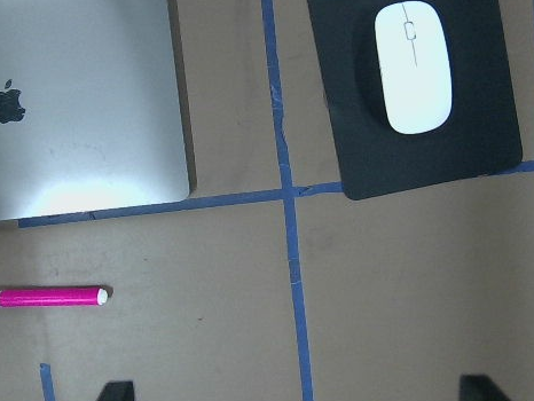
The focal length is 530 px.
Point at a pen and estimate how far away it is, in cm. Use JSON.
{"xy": [32, 296], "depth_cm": 49.1}
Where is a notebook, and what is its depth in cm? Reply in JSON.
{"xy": [34, 107], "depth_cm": 48.0}
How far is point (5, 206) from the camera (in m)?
0.490
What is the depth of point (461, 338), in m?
0.504
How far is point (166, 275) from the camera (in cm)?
50.0
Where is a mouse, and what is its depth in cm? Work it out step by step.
Position in the image: (411, 67)
Opposite edges: (405, 1), (424, 132)
Apparent size = √((424 - 405)² + (132 - 1)²) = 132 px
Real size ≈ 11.3 cm
Depth = focal length × real size / apparent size = 530 × 11.3 / 132 = 45.4 cm
